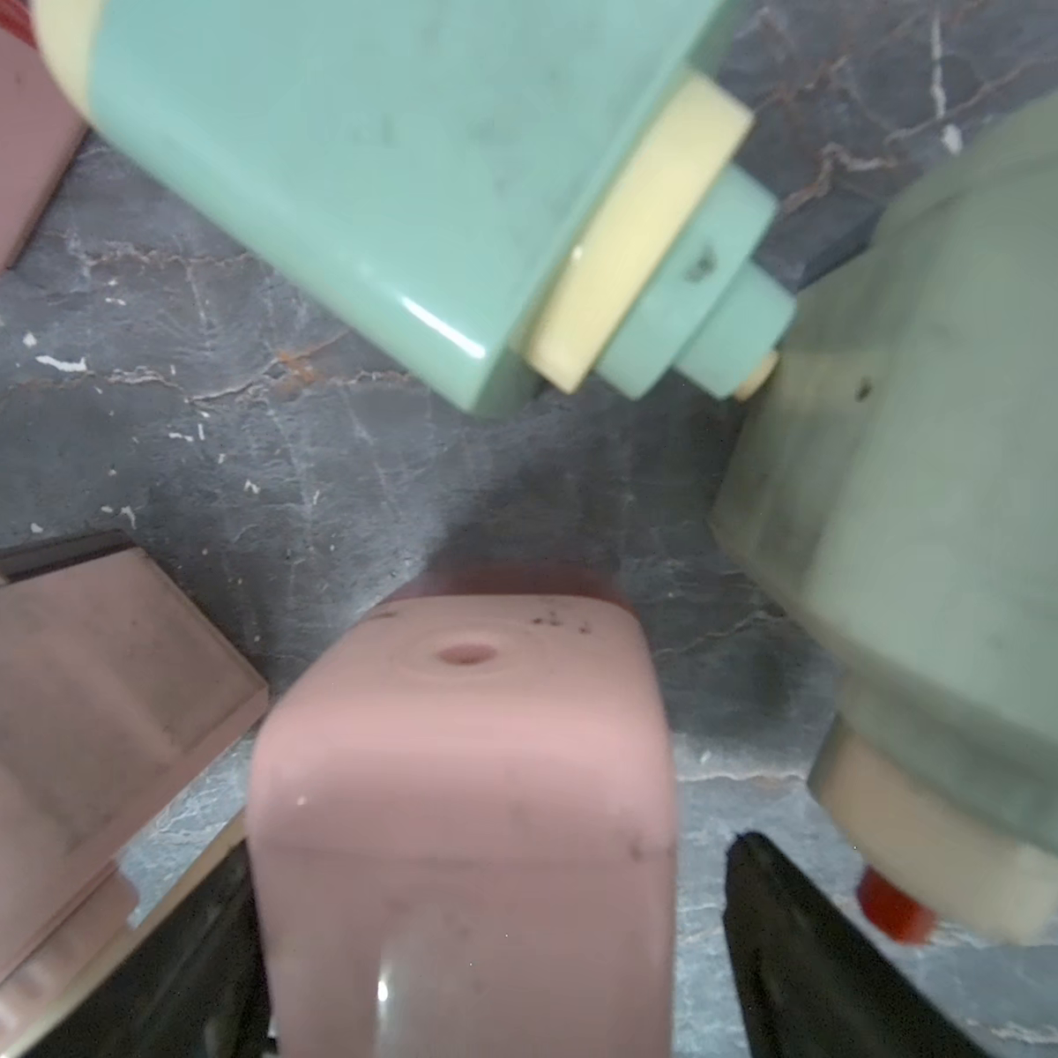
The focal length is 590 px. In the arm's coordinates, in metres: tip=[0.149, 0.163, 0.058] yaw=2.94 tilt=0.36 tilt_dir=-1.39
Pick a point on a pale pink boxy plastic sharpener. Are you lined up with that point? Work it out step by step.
Pale pink boxy plastic sharpener: pixel (460, 806)
Going straight down, the gripper lands at: (507, 864)
Offset right in the image ≈ -0.002 m
Offset up in the image ≈ 0.026 m
Image right, in the arm's axes = (cos(yaw), sin(yaw)) = (cos(2.94), sin(2.94)) = (-0.980, 0.200)
Image up, in the arm's axes = (-sin(yaw), cos(yaw)) = (-0.200, -0.980)
Move = offset right * image right + offset up * image up = -0.002 * (-0.980, 0.200) + 0.026 * (-0.200, -0.980) = (-0.003, -0.026) m
Target = tip + move = (0.149, 0.163) + (-0.003, -0.026) = (0.146, 0.137) m
Length of the move = sqrt((-0.003)^2 + (-0.026)^2) = 0.026 m
Lined up (within 0.02 m)? 0.026 >= 0.02, so no
